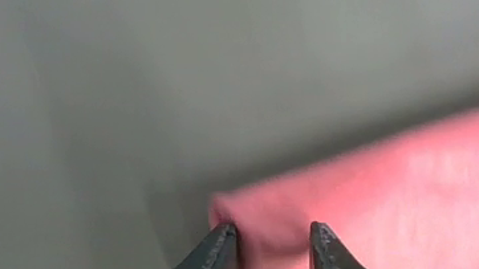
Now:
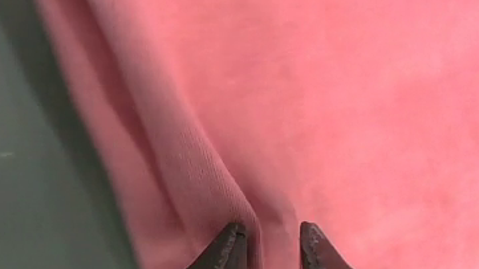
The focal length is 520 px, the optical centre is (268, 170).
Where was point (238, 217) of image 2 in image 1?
moved
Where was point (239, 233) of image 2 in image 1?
on the gripper
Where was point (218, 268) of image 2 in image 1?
on the gripper
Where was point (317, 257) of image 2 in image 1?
on the gripper
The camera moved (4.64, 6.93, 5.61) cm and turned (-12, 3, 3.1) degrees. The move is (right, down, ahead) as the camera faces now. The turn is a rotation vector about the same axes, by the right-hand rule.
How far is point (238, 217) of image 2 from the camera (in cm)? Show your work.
Match in image 1: it moved, so can't triangulate
Depth by eye ≈ 14.4 cm
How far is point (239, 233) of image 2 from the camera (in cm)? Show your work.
Match in image 1: it moves with the camera, so can't triangulate
Depth by eye ≈ 13.6 cm
